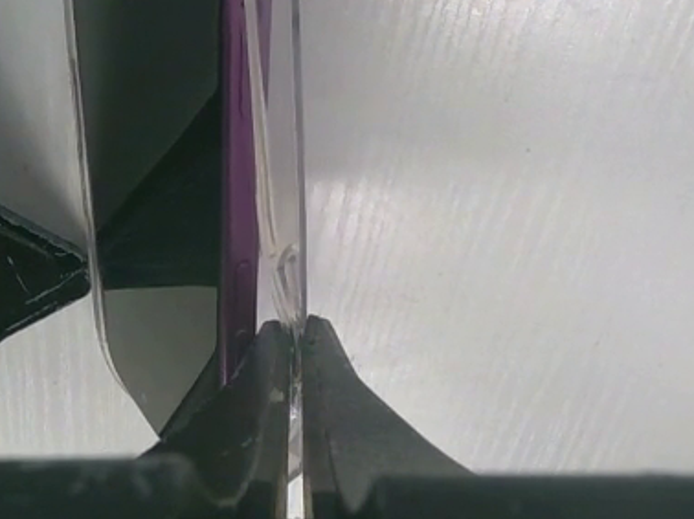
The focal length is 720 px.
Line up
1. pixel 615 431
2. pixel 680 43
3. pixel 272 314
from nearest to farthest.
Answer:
pixel 272 314, pixel 680 43, pixel 615 431

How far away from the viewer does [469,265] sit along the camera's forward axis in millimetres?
202

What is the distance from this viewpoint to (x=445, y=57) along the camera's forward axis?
0.567ft

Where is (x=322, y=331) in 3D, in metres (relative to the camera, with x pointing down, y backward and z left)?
(0.013, -0.135, 0.005)

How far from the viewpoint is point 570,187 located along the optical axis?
19.1cm

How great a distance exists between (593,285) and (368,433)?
0.137m

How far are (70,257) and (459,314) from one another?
109 mm

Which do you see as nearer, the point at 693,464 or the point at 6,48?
the point at 6,48

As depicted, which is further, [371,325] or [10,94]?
[371,325]

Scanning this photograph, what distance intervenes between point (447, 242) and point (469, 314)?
25 millimetres

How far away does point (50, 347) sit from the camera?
207mm

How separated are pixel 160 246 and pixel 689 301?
0.149 m

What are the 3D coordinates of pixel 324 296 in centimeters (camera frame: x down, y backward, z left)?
(1.0, -20.4, 0.7)

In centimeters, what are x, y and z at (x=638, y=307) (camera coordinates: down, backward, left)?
(1.3, -21.2, -8.3)

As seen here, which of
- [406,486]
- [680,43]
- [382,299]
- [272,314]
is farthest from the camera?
[382,299]

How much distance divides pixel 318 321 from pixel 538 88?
8.3 centimetres

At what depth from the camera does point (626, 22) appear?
17.1 cm

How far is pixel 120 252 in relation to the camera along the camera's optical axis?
18.6 cm

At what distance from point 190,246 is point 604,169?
0.108 m

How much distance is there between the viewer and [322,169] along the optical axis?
18.5cm

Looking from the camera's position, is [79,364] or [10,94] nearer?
[10,94]

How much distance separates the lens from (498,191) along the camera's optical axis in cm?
19.1

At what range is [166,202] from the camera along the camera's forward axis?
171mm
